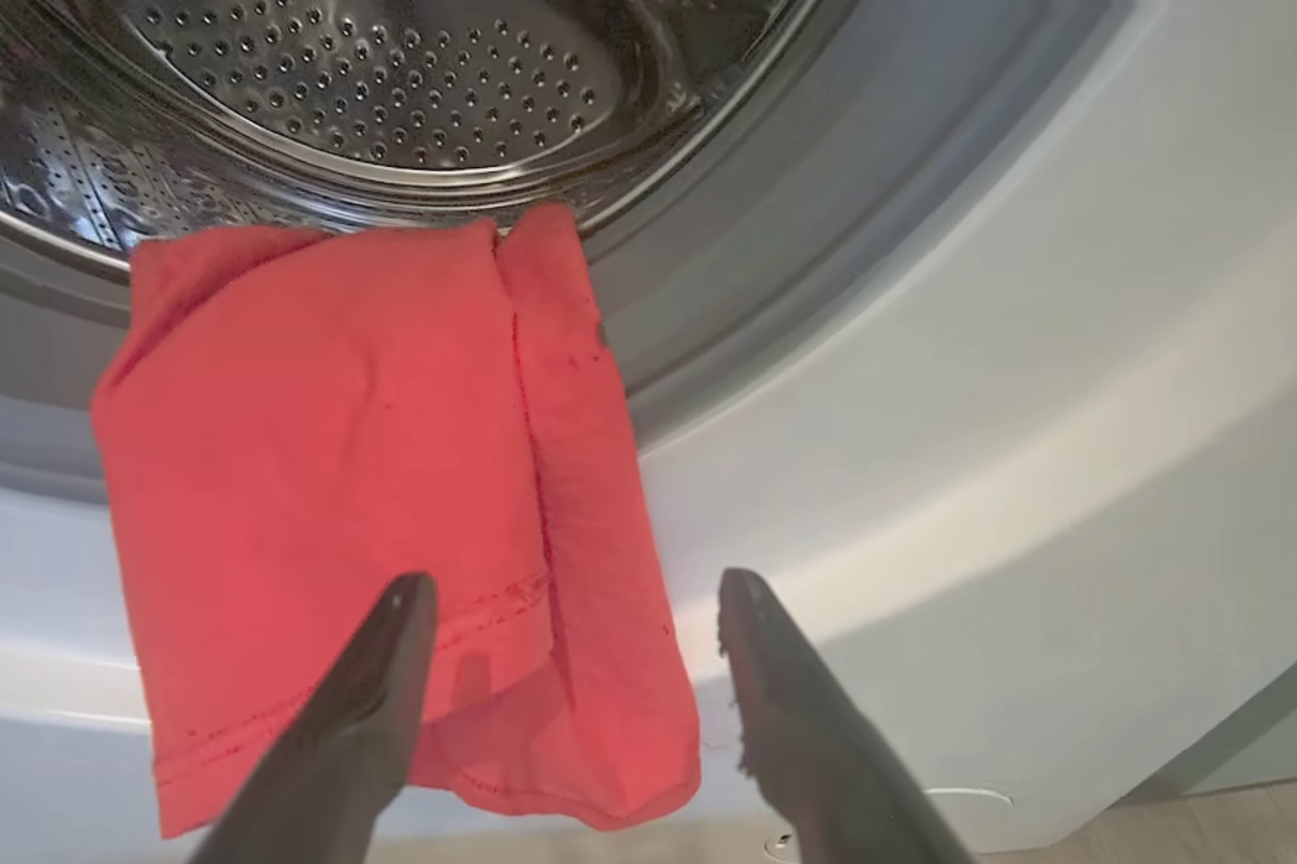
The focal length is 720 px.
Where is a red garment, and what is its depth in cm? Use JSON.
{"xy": [360, 419], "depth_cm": 15.4}
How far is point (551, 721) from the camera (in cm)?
19.0
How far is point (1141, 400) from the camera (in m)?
0.15
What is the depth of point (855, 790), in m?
0.07
